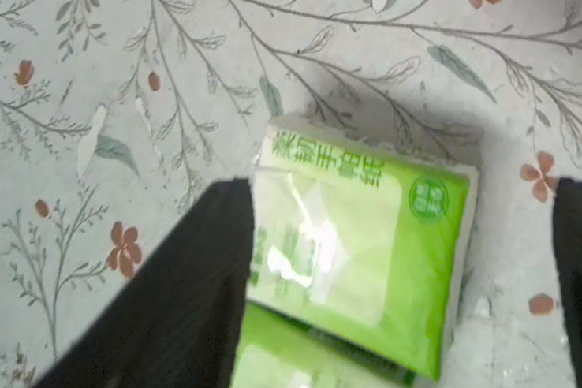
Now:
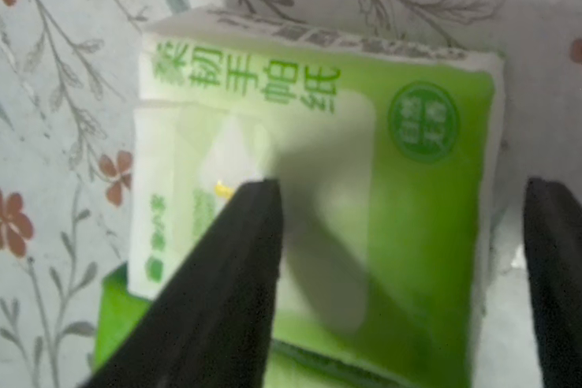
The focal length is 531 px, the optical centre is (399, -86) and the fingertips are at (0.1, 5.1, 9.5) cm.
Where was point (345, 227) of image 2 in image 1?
[375, 260]
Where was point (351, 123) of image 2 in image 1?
[387, 195]
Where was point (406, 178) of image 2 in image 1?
[415, 232]
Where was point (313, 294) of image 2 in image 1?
[351, 301]
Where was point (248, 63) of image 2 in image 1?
[331, 151]
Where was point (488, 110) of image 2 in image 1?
[466, 200]
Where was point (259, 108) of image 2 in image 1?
[334, 179]
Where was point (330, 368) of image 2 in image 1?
[357, 356]
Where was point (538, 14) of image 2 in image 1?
[503, 145]
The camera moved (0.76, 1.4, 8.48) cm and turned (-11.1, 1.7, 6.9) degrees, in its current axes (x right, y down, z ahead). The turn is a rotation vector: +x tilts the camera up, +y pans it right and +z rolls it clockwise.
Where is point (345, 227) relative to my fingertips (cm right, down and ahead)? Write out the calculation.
Same point in image 1: (375, 260)
Lens distortion: small, but non-square pixels can throw off triangulation
Depth by eye: about 9.4 cm
Right of the camera: about -1.0 cm
Down from the camera: about 5.2 cm
Offset = (right, down, depth) - fingertips = (-1.0, 5.2, 9.4) - (0.1, 5.1, 9.5) = (-1.1, 0.1, -0.1) cm
Is that point where the fingertips would close? yes
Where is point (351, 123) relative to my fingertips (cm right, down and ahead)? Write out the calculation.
Same point in image 1: (387, 195)
Lens distortion: small, but non-square pixels can throw off triangulation
Depth by eye: about 9.4 cm
Right of the camera: about -0.9 cm
Down from the camera: about 3.5 cm
Offset = (right, down, depth) - fingertips = (-0.9, 3.5, 9.4) - (0.1, 5.1, 9.5) = (-1.0, -1.6, -0.1) cm
Is that point where the fingertips would close? maybe
